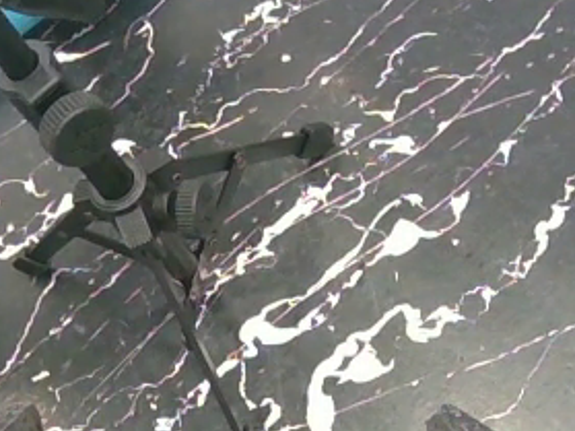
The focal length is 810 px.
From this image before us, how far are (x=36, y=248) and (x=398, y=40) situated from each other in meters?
0.206

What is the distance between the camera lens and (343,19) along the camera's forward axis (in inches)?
17.02

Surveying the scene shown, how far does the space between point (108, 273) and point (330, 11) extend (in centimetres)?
17.8

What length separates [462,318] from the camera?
0.342 m

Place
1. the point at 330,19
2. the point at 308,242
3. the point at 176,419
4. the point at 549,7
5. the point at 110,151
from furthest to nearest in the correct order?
1. the point at 330,19
2. the point at 549,7
3. the point at 308,242
4. the point at 176,419
5. the point at 110,151

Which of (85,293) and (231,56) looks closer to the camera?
(85,293)

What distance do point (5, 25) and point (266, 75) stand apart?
0.675 feet

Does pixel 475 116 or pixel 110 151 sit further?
pixel 475 116

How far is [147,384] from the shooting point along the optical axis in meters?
0.359

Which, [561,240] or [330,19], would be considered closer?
[561,240]

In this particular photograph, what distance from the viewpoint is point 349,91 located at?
1.347 ft

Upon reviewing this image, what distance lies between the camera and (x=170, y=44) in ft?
1.483

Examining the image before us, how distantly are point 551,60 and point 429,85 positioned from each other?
0.056 meters

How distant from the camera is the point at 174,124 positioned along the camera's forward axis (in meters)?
0.425

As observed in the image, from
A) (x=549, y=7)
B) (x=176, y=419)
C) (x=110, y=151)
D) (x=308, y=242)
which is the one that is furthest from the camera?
(x=549, y=7)

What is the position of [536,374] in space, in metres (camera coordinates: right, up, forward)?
(0.100, -0.064, 0.325)

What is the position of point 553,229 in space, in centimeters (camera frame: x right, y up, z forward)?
(11.3, -0.7, 35.3)

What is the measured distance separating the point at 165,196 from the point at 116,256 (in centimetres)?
8.7

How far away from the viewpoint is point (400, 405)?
33.0cm

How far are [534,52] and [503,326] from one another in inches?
5.43

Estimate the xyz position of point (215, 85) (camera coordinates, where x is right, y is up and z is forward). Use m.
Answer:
(-0.038, 0.066, 0.432)

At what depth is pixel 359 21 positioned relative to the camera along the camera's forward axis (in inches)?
16.91

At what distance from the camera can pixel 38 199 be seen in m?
0.423
